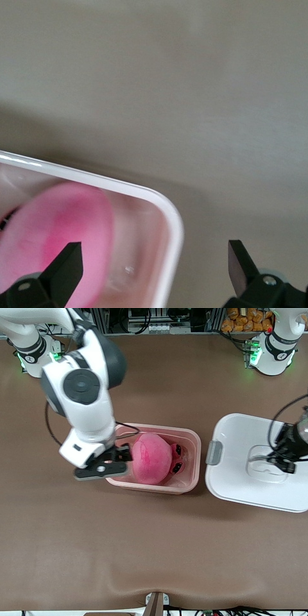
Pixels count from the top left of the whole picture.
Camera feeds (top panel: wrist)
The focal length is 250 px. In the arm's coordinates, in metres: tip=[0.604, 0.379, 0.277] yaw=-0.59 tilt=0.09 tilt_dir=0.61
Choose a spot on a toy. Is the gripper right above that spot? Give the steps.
Toy: pixel (49, 237)
Spot straight below the gripper: (158, 202)
Gap right in the picture ≈ -0.139 m
Gap up in the picture ≈ -0.047 m
Picture right, in the arm's axes = (cos(yaw), sin(yaw)) = (cos(-0.59), sin(-0.59)) = (0.831, -0.556)
Picture up, in the arm's axes = (-sin(yaw), cos(yaw)) = (0.556, 0.831)
Move = gap right * picture right + gap up * picture up = -0.139 * (0.831, -0.556) + (-0.047) * (0.556, 0.831) = (-0.142, 0.038) m
New position = tip + move = (0.604, 0.379) + (-0.142, 0.038) = (0.462, 0.417) m
Distance to move = sqrt((-0.142)^2 + 0.038^2) = 0.147 m
Lined up (within 0.02 m)? 0.147 >= 0.02, so no
